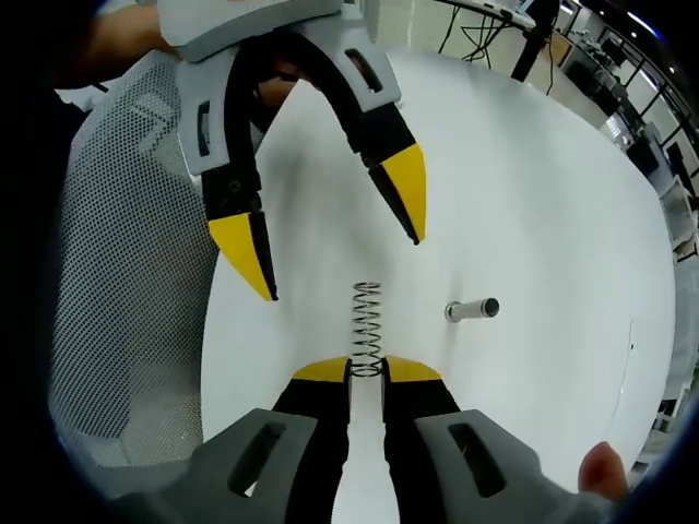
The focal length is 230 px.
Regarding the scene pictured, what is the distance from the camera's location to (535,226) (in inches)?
7.41

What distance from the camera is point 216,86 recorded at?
65 millimetres

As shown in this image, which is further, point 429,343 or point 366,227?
point 366,227

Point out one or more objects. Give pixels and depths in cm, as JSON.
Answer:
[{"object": "pin", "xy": [472, 311], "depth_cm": 12.6}, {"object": "spring", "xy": [368, 319], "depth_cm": 16.8}]

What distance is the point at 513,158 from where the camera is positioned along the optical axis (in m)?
0.211

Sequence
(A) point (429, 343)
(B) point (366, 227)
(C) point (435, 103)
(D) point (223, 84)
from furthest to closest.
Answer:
(C) point (435, 103)
(B) point (366, 227)
(A) point (429, 343)
(D) point (223, 84)

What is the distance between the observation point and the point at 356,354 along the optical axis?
0.161 m

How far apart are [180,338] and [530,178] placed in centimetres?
41.8

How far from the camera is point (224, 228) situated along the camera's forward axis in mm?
89

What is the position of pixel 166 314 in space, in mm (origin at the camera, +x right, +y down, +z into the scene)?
(-182, 52, 161)

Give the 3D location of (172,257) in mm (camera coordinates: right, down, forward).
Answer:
(-176, -3, 168)

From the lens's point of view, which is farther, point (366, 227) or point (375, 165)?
point (366, 227)

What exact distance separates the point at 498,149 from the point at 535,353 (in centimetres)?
22.4

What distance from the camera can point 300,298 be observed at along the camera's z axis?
172 mm

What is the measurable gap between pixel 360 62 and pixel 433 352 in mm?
189

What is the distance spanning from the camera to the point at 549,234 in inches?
7.33

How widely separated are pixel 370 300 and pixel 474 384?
113 mm

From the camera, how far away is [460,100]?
236mm
